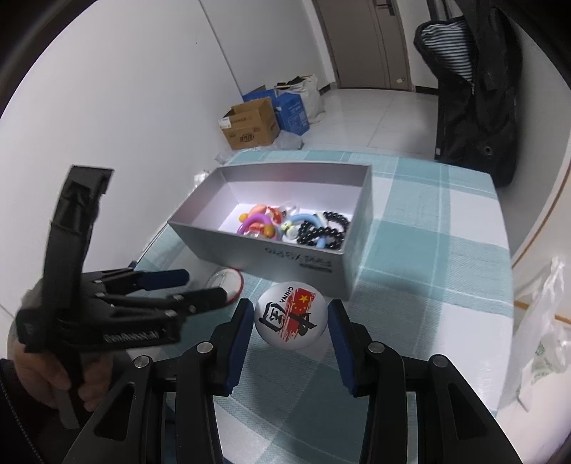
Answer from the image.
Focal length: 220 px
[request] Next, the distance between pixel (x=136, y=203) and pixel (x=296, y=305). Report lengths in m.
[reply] About 1.035 meters apart.
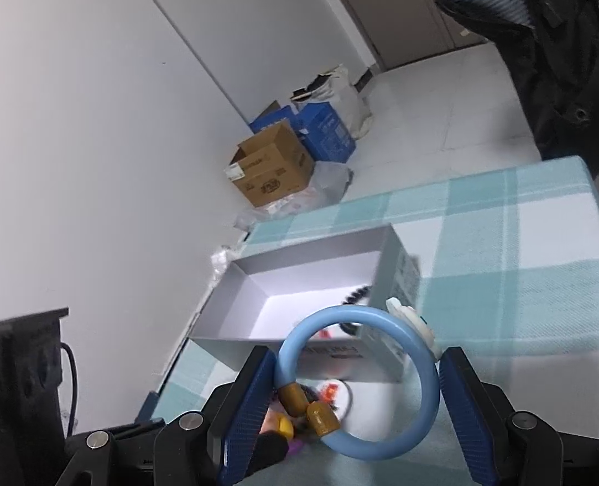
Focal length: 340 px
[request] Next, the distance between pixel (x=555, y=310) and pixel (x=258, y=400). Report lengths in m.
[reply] About 0.190 meters apart.
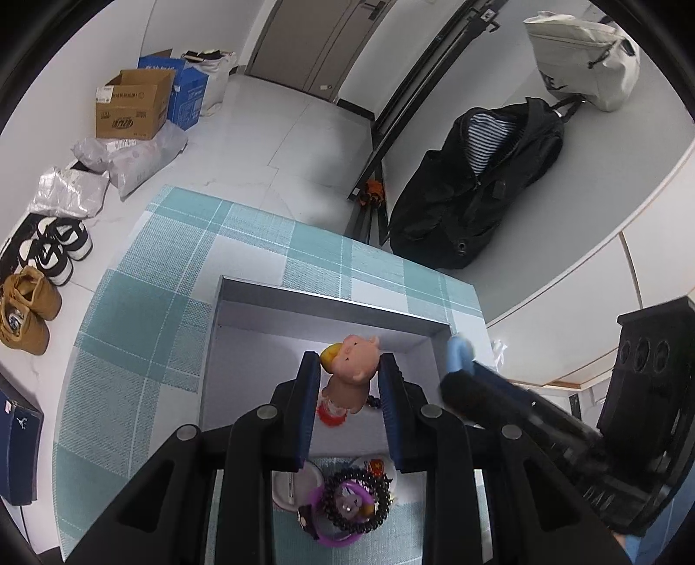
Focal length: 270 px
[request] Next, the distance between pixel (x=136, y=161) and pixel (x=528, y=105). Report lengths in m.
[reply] About 1.021 meters apart.
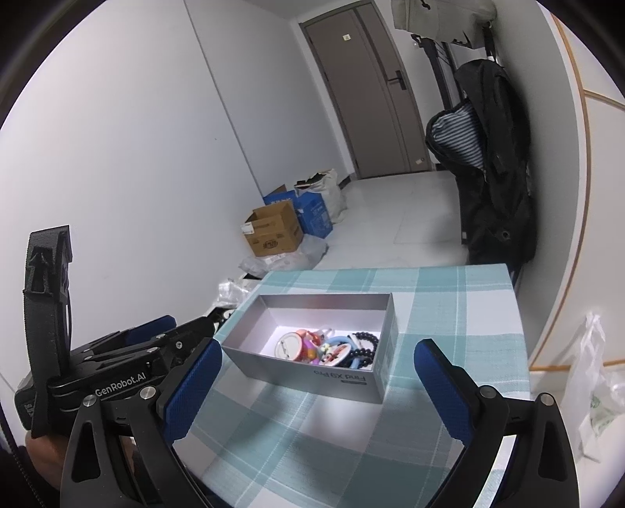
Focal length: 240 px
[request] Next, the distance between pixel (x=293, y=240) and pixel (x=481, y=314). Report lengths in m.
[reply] About 1.054 meters apart.
